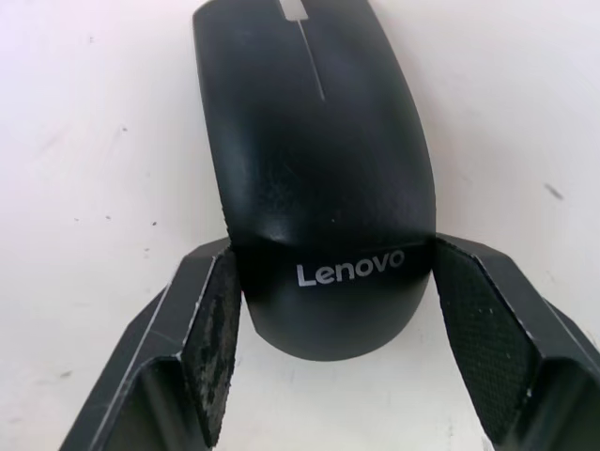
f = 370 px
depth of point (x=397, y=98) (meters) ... 0.09
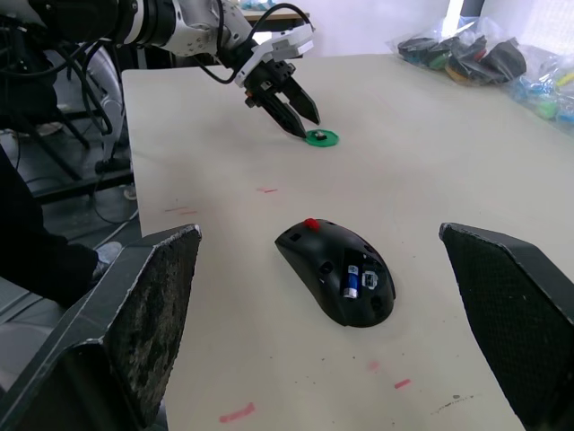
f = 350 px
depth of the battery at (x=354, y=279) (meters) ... 0.25
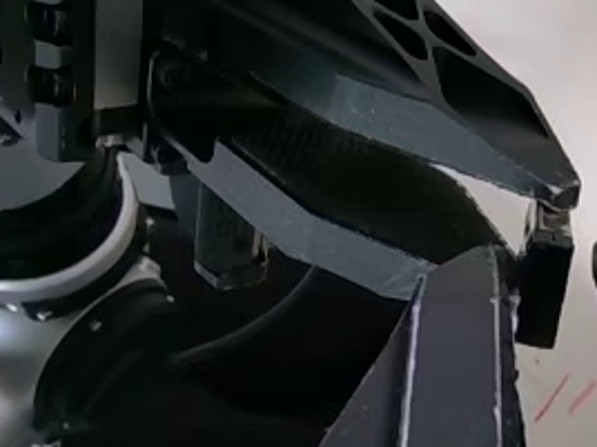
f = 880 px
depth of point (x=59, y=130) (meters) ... 0.14
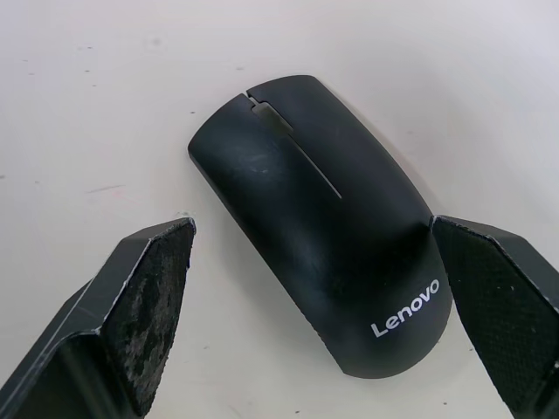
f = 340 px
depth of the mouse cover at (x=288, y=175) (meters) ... 0.11
